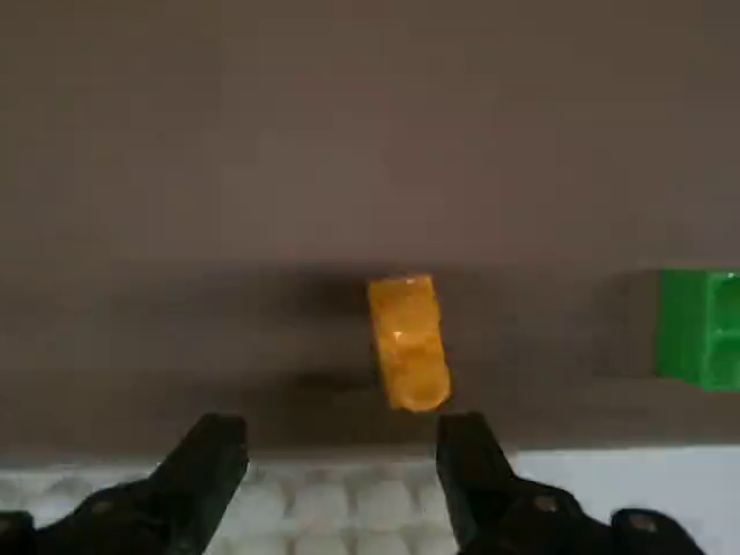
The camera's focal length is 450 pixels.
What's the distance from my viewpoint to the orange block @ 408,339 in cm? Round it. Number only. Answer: 20
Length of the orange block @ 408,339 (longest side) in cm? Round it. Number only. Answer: 6
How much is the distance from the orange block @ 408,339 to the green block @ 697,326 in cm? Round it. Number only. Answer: 16
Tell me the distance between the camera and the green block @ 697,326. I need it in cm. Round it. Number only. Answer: 24
